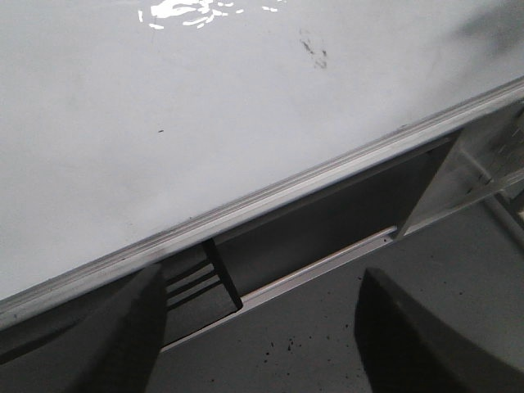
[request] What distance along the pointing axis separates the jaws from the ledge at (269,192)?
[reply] Around 0.180 m to go.
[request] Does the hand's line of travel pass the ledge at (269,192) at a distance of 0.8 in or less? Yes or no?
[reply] no
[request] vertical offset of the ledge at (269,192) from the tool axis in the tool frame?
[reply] Move 0.042 m down.
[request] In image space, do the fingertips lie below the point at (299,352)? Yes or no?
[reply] No.
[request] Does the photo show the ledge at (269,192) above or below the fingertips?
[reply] In the photo, the ledge at (269,192) is above the fingertips.
